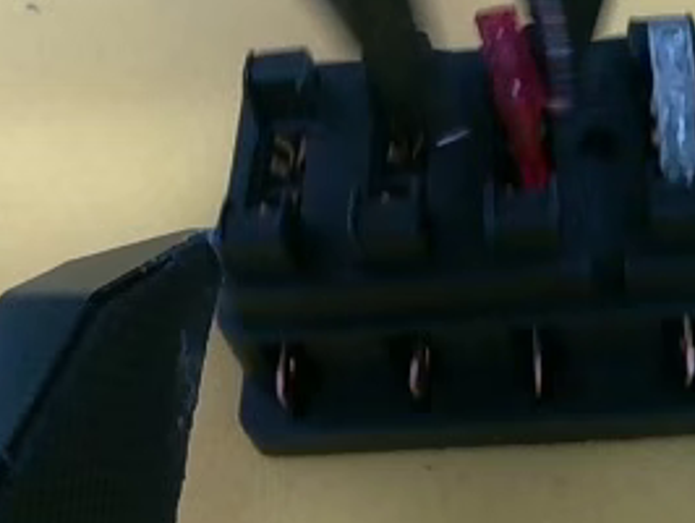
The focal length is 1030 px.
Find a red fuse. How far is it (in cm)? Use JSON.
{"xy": [516, 84], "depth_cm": 11.4}
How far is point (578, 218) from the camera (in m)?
0.115
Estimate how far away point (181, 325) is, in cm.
8.7
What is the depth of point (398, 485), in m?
0.126
